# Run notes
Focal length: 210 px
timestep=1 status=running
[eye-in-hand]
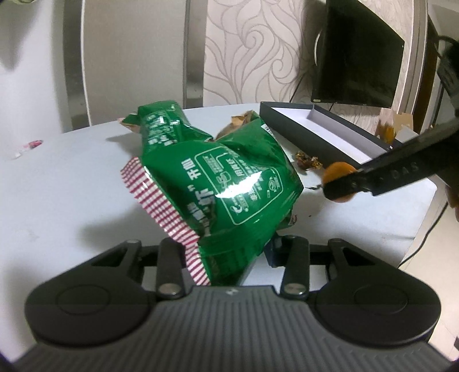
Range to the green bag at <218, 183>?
Roughly 9.3 centimetres
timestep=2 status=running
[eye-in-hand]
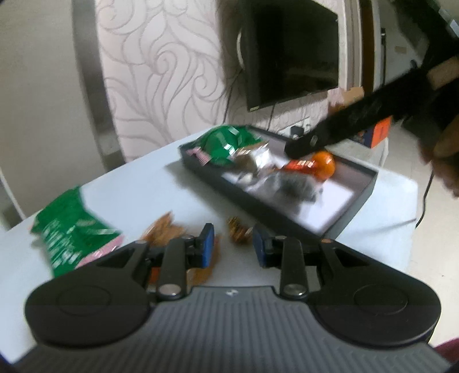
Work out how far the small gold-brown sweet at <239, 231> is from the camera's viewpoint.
Roughly 23.6 centimetres
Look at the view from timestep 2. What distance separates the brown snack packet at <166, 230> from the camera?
Roughly 21.2 centimetres
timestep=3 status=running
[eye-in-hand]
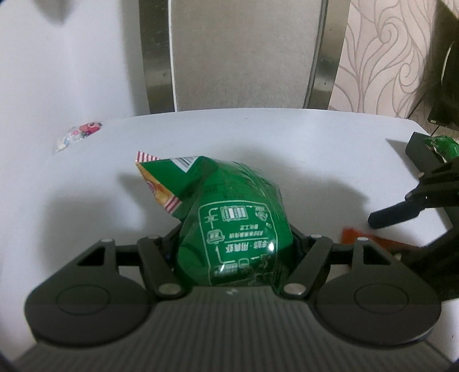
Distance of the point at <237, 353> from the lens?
Roughly 3.7 centimetres
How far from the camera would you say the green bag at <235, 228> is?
Roughly 8.8 centimetres
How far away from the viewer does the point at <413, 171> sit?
Roughly 25.0 centimetres
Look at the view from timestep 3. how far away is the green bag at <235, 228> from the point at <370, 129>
Roughly 36.8 centimetres
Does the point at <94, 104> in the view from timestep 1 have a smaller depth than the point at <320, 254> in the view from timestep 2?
No
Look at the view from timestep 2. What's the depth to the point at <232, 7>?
Roughly 59.2 centimetres
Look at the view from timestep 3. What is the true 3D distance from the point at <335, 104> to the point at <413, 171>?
Roughly 30.8 centimetres
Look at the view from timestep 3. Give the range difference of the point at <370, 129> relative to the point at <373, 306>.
Roughly 28.6 centimetres
